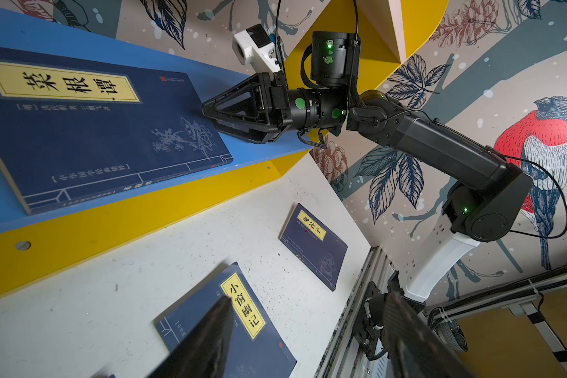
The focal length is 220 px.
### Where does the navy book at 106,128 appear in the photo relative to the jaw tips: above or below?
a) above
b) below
a

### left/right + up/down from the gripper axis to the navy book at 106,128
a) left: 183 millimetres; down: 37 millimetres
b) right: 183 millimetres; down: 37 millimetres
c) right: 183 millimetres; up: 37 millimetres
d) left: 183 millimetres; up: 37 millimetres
d

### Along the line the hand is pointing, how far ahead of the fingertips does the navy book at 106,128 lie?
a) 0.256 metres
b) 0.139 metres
b

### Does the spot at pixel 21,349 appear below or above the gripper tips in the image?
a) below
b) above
a

